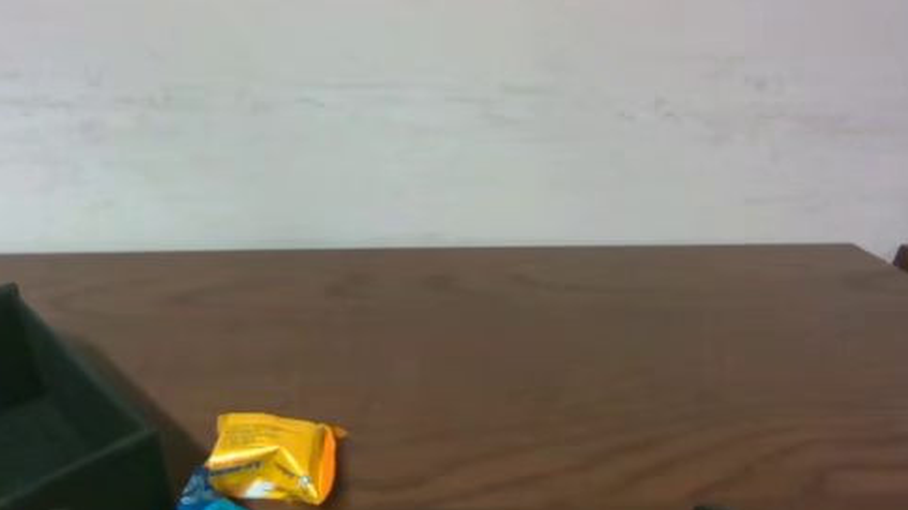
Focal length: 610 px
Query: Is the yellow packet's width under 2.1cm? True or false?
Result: false
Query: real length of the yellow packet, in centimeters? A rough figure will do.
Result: 6
